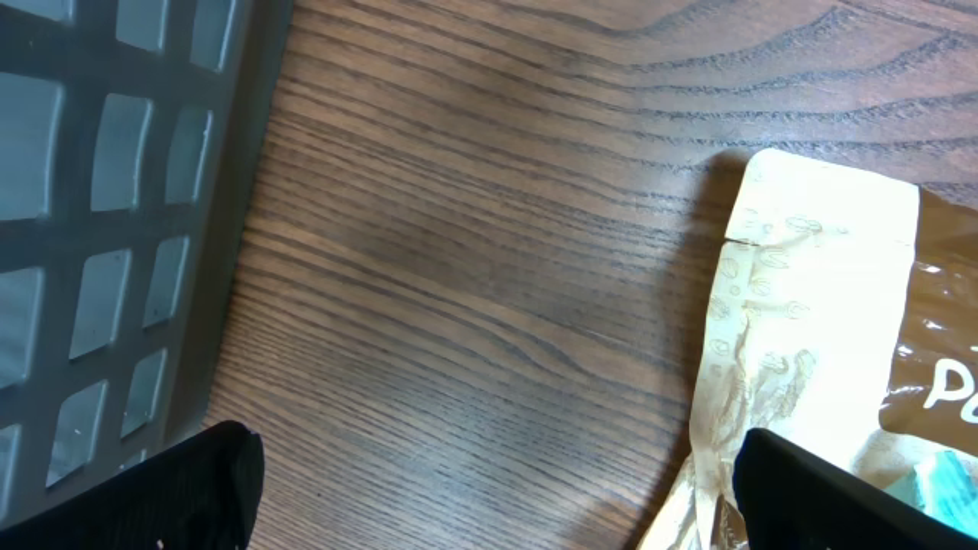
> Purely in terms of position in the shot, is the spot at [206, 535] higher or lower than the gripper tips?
lower
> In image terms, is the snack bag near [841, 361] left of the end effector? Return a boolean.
false
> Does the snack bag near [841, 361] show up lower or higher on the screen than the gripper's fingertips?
higher
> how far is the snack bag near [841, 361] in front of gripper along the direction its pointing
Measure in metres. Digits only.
0.029
